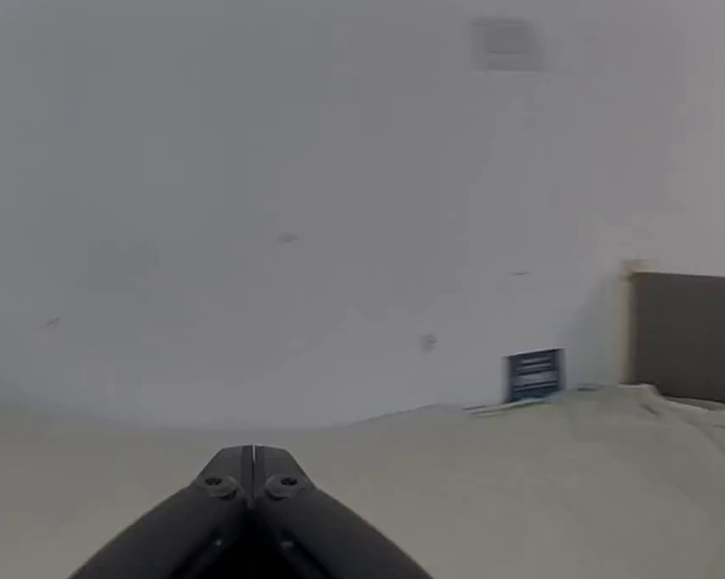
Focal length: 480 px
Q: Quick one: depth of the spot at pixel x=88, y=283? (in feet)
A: Somewhere near 3.5 feet.
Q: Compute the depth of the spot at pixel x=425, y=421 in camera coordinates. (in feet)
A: It's 3.9 feet away.
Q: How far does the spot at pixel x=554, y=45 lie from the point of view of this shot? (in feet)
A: About 4.1 feet.
